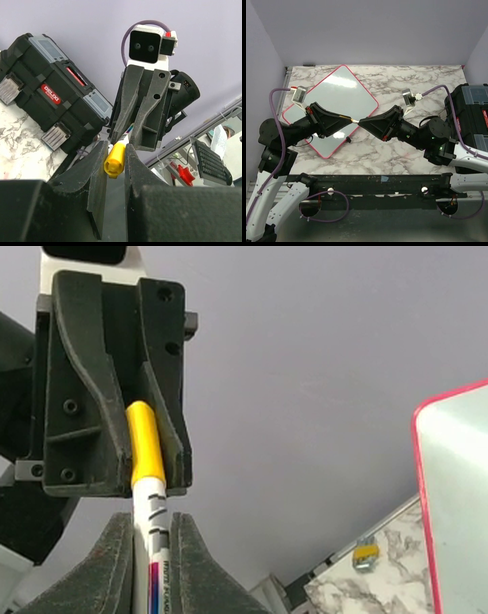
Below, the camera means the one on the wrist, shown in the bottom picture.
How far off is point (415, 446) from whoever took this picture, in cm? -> 56.0cm
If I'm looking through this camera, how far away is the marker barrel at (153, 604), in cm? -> 10.9cm
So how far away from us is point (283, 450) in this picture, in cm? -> 72.3cm
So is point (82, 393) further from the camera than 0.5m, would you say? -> no
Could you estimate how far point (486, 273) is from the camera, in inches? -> 27.9in
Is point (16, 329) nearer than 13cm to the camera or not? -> no
